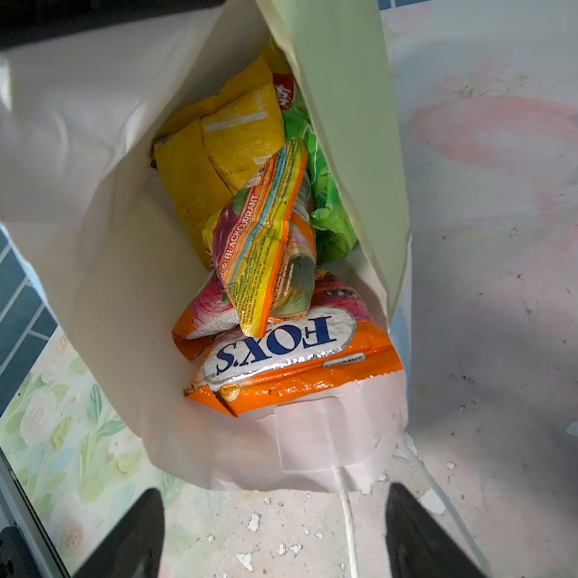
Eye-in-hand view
up/down move to align with the paper bag at pixel column 37, row 97 (tool frame): 9.6 cm up
forward reach from fingertips to the multicolour packet at pixel column 324, row 350: 8.5 cm
the paper bag at pixel column 37, row 97 sideways correction: 6.5 cm left
forward distance from the jaw tips along the approach axis to the paper bag at pixel column 37, row 97: 5.2 cm
fingertip-to-multicolour packet at pixel column 324, row 350 lateral offset: 3.1 cm right
